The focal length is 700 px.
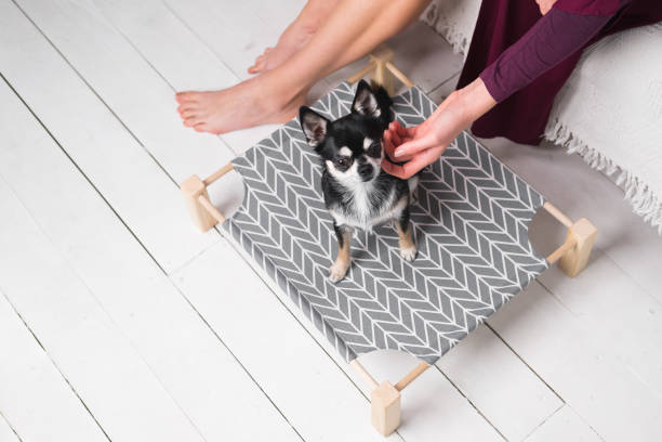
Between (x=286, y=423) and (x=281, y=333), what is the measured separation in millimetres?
214

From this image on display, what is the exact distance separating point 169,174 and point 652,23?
124cm

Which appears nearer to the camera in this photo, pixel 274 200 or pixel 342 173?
pixel 342 173

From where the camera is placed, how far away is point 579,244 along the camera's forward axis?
1.58 m

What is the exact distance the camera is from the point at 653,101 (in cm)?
145

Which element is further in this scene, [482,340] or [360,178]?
[482,340]

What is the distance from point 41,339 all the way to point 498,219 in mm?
1144

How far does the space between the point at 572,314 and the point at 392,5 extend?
2.82 feet

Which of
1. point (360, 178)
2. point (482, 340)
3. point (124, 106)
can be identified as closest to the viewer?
point (360, 178)

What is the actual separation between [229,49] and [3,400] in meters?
1.15

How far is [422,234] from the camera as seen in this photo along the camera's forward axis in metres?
1.63

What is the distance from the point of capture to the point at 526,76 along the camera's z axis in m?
1.31

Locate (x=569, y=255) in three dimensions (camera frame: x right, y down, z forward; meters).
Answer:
(0.56, 0.08, 1.66)

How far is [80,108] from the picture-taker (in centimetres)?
205

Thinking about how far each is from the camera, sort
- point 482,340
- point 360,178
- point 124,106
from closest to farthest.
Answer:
point 360,178, point 482,340, point 124,106

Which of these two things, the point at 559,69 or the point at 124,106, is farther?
the point at 124,106

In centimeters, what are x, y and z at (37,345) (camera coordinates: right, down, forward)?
(-72, 30, 173)

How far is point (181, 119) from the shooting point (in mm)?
2008

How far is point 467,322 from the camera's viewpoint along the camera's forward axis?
149 cm

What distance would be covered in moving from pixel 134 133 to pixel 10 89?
0.43 meters

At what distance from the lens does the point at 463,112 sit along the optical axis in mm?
1398

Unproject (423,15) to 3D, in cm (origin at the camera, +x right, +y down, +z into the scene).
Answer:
(28, -61, 210)

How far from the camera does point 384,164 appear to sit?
4.69 feet
